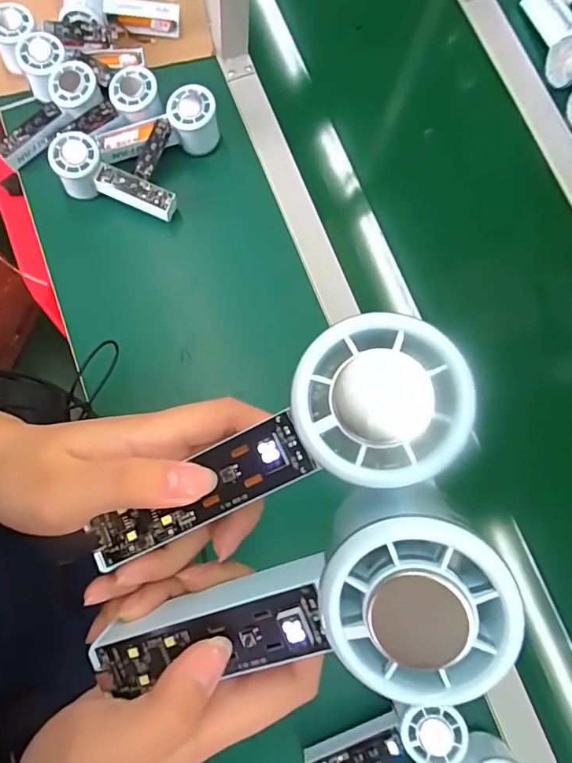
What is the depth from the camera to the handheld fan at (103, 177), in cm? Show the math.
Edges: (50, 142), (167, 222)
Actual size across the view ~ 17.3 cm
Apparent size = sqrt((167 - 50)**2 + (222 - 142)**2) = 142 px
Focal length ~ 490 px
Depth = focal length * actual size / apparent size = 490 * 17.3 / 142 = 59.7 cm
